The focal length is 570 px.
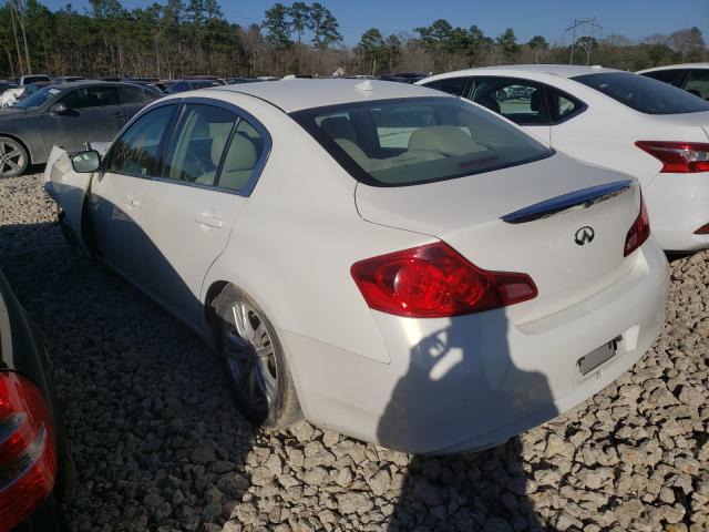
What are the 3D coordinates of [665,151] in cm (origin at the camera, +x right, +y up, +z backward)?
(212, 78, -386)

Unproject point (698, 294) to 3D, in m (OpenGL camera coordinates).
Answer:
(2.40, -0.20, -3.95)

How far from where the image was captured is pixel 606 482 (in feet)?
7.58

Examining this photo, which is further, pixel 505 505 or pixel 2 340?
pixel 505 505

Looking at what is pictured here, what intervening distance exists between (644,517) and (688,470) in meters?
0.36

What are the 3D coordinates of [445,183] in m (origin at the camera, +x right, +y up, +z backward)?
(0.36, 0.33, -2.23)

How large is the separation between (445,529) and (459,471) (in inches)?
13.0

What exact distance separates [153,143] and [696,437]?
3.30 meters

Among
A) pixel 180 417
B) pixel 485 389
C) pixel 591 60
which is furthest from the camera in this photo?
pixel 591 60

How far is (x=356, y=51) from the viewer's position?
242 ft

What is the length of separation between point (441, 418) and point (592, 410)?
49.3 inches

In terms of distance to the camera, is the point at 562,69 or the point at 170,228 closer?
the point at 170,228

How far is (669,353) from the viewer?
10.6ft

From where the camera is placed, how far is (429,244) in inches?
73.1

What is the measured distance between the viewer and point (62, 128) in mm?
9781

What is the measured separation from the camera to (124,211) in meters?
3.61

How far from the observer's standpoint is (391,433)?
1981 millimetres

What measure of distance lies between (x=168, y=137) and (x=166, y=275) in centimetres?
80

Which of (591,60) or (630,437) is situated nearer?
(630,437)

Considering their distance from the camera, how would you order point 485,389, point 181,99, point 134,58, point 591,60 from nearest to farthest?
1. point 485,389
2. point 181,99
3. point 591,60
4. point 134,58

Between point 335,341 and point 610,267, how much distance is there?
116 cm

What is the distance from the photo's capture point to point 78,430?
9.01 ft

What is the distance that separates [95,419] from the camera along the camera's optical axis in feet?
9.32
